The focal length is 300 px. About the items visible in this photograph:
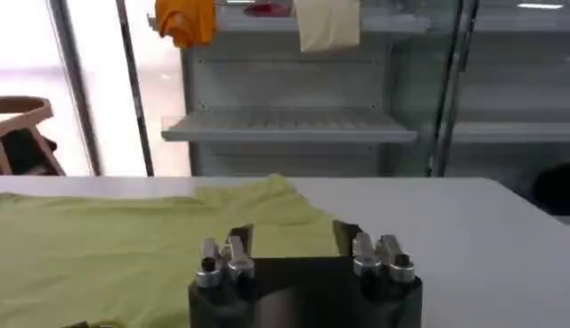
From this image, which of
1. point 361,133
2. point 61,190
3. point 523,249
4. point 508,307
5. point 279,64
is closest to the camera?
point 508,307

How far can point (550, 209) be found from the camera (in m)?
1.208

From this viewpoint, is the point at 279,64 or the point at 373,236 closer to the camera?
the point at 373,236

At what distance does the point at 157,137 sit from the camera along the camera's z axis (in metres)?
1.651

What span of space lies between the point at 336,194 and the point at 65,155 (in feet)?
6.305

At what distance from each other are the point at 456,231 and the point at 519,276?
0.082 m

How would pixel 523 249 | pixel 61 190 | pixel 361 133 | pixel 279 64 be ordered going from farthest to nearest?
pixel 279 64, pixel 361 133, pixel 61 190, pixel 523 249

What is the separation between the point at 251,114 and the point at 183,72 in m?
0.382

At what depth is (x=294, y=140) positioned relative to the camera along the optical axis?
1032mm

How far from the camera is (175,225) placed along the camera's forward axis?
1.239 ft

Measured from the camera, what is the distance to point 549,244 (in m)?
0.344

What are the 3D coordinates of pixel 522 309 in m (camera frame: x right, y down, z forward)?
(0.206, 0.123, 0.258)

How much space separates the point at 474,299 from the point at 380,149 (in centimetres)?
117.4

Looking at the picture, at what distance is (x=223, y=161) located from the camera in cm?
143.0

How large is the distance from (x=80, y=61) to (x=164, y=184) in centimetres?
150.4

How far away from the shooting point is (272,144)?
1.396 m

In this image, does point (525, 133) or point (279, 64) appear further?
point (279, 64)

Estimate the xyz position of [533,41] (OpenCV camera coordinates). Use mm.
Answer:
(1046, -547, 1248)

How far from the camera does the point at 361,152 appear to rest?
4.603ft

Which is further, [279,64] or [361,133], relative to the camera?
[279,64]

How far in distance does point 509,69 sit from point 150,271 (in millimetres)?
1592

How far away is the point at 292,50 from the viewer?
4.167 ft

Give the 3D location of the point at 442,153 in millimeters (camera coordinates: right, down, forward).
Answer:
(496, -52, 946)
